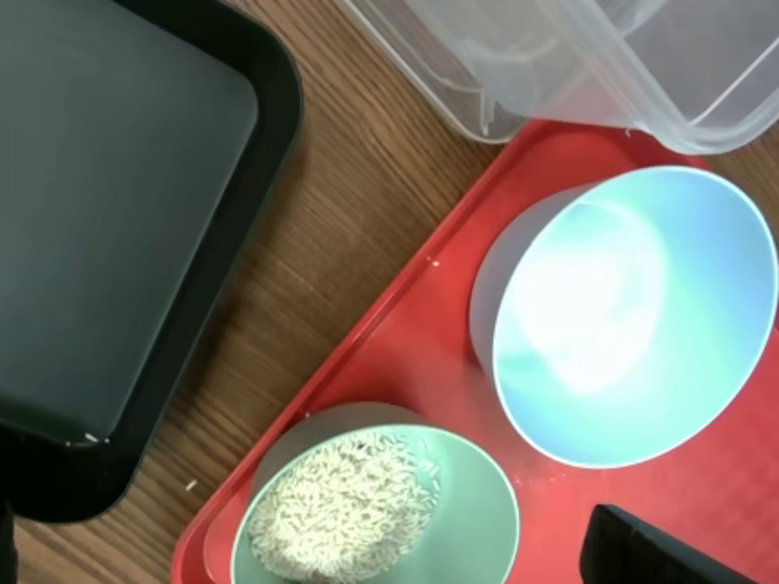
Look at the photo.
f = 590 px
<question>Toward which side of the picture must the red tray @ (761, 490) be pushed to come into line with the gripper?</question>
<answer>left</answer>
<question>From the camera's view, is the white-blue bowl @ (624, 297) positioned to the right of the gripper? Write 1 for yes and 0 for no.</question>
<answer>1</answer>
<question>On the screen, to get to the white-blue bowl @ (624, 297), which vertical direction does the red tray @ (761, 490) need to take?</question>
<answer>up</answer>
